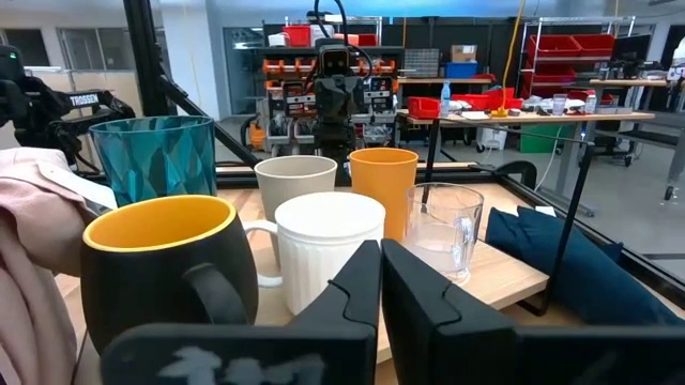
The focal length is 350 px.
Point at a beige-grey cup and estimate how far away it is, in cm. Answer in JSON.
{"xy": [298, 167], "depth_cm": 37.9}
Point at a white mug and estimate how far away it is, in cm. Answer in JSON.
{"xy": [326, 220], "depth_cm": 26.1}
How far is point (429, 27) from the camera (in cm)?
418.4
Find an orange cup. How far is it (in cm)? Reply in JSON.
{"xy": [381, 166], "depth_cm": 36.7}
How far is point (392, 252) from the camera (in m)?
0.092
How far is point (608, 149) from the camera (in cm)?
414.8
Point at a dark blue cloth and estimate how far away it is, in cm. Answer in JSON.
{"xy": [597, 290], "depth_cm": 31.7}
